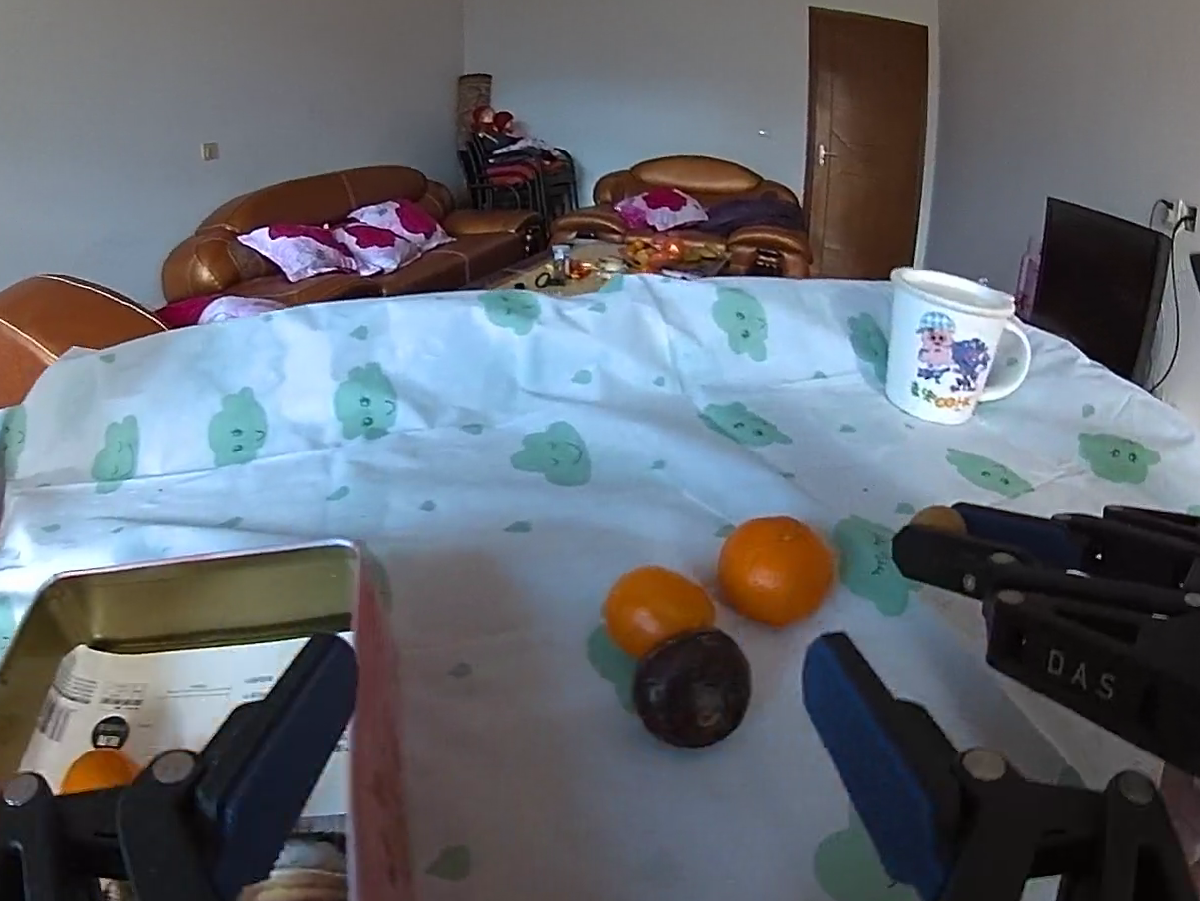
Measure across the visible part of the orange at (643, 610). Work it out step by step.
Physical size ≈ 3.7 cm
Edge pixels: (606, 627), (701, 586)
Size in pixels = √((701 − 606)² + (627 − 586)²) = 103 px
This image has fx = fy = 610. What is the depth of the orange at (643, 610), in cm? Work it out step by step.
Depth = focal length × physical size / size in pixels = 610 × 3.7 / 103 = 21.9 cm
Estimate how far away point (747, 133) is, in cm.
367.6
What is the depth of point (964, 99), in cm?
271.3
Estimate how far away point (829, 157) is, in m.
3.607
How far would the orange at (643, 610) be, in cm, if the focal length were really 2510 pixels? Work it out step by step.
Depth = focal length × physical size / size in pixels = 2510 × 3.7 / 103 = 90.2 cm
